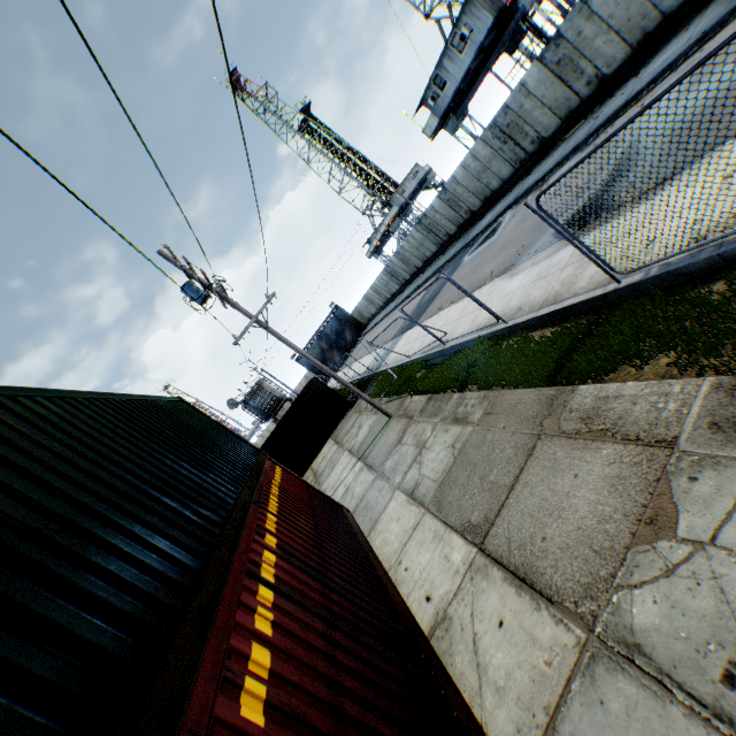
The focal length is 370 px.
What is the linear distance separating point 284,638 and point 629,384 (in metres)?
4.91

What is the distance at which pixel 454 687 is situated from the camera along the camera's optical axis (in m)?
4.22

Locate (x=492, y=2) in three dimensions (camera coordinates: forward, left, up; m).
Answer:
(19.05, -6.46, 18.90)

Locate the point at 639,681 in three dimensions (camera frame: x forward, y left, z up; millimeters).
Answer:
(2863, -2116, -2438)

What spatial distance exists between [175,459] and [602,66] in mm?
20907

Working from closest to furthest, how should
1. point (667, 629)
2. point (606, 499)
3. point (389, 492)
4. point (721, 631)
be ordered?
point (721, 631) → point (667, 629) → point (606, 499) → point (389, 492)

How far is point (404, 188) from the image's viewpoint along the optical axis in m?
48.3

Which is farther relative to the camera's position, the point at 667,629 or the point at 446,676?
the point at 446,676

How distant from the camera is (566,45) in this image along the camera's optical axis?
599 inches

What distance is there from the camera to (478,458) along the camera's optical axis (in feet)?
22.4

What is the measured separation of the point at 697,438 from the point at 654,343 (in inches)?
74.9

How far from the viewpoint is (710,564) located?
294 centimetres

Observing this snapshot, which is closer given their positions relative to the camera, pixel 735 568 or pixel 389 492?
pixel 735 568

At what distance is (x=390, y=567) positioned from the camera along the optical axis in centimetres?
710

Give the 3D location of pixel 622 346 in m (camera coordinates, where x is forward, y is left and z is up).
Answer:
(5.50, -3.80, 0.32)

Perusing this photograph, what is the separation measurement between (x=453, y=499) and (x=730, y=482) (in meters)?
4.10

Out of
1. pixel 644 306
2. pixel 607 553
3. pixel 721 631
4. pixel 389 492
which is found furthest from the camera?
pixel 389 492

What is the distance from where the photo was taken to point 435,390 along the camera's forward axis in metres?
11.3

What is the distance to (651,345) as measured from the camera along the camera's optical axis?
16.1 feet

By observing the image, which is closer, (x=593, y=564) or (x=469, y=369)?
(x=593, y=564)

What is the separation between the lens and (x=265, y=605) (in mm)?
3309

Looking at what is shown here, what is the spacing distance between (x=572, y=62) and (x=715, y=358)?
17890 mm

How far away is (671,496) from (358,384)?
954 inches
